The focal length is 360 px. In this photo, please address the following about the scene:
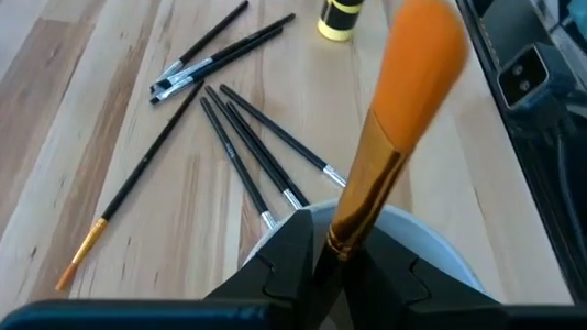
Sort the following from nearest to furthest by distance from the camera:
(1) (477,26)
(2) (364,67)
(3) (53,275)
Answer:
1. (3) (53,275)
2. (2) (364,67)
3. (1) (477,26)

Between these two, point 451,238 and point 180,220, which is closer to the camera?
point 180,220

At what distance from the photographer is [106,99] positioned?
0.254 meters

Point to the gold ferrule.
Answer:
[349, 206]

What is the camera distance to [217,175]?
23.9cm

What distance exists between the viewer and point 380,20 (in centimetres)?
36.6

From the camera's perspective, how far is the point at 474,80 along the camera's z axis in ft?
1.127

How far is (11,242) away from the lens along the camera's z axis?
193 mm

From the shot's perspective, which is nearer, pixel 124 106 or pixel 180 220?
pixel 180 220

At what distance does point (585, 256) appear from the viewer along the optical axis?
0.261m

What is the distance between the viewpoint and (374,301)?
69 mm

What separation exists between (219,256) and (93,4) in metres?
0.246

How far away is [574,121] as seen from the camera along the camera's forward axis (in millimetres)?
277

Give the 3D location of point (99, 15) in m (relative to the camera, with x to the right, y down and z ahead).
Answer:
(-0.163, -0.125, 0.296)

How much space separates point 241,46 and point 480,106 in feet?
0.729

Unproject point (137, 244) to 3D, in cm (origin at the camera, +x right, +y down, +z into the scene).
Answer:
(-9.1, 4.7, 20.6)

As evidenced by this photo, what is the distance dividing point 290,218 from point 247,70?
22.0cm

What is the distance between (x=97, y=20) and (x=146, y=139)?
0.129 meters
